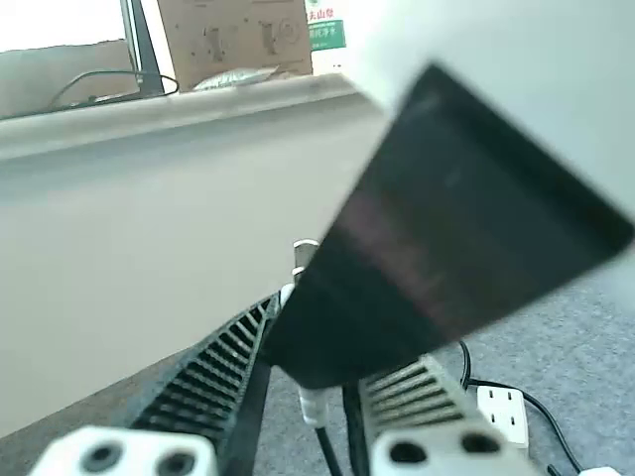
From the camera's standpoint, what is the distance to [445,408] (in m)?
0.08

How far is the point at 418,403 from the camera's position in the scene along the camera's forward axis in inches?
3.39

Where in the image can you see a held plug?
(301,256)

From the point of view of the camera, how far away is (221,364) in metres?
0.10

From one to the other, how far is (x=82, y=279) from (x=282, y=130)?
24.3 cm

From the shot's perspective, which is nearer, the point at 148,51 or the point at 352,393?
the point at 352,393

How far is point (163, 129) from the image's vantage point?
409 mm

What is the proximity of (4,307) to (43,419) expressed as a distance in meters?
0.11

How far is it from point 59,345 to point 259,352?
0.36 m

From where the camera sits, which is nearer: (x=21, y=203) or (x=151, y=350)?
(x=21, y=203)

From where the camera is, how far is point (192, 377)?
0.09 metres

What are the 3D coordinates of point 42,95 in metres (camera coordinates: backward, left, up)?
(-0.356, 0.218, 0.114)

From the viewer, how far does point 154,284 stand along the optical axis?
429 millimetres

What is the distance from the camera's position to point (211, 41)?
454 millimetres

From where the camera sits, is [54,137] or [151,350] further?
[151,350]

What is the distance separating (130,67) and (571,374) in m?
0.45

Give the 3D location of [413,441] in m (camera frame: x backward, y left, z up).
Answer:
(-0.075, -0.016, -0.034)

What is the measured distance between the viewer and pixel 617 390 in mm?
324
